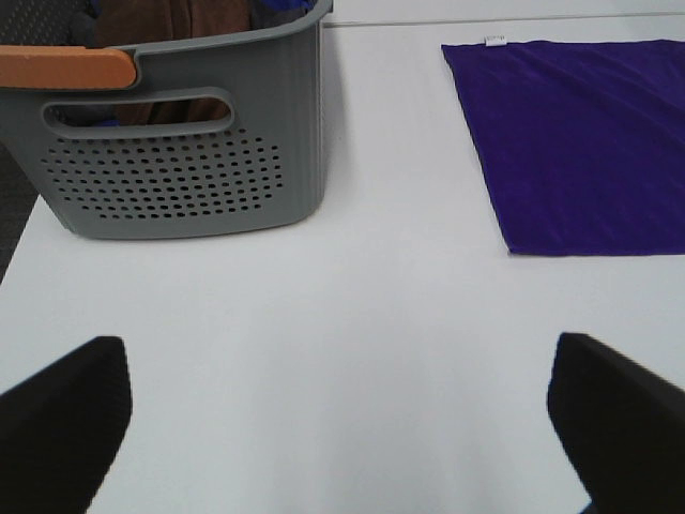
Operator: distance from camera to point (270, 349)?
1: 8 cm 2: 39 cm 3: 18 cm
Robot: 2
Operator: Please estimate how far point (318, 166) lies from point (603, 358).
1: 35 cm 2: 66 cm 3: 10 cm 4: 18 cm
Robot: 1
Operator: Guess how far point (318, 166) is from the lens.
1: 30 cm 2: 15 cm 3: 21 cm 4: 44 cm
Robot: 4
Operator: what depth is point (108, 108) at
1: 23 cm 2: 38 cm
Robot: 2
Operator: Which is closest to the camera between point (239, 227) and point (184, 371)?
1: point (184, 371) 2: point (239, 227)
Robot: 1
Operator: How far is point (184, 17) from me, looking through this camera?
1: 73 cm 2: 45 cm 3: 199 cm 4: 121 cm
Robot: 2
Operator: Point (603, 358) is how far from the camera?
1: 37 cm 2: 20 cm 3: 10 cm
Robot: 3
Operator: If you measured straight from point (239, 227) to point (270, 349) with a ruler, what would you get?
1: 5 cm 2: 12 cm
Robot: 2
